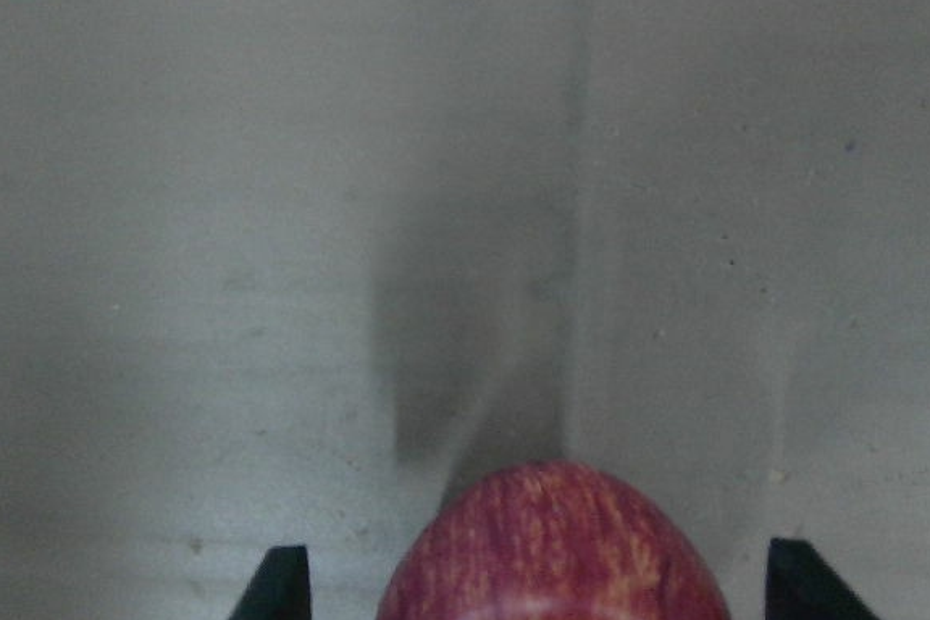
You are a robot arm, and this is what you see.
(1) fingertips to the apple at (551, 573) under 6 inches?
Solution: Yep.
